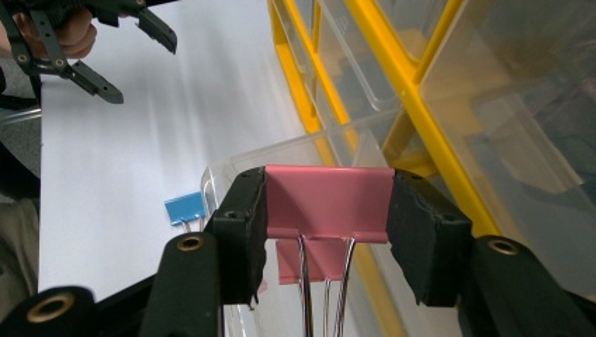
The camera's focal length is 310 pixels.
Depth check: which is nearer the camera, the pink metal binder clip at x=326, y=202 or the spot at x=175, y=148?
The pink metal binder clip at x=326, y=202 is in front.
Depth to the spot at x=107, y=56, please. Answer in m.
0.426 metres.
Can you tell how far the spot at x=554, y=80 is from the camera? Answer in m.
I'd estimate 0.078 metres.
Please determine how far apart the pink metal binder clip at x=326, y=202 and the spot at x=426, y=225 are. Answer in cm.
My estimate is 3.7 centimetres.
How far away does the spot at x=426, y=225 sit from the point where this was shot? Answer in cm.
I'd say 7.5 centimetres.
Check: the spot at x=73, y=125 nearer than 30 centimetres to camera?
no
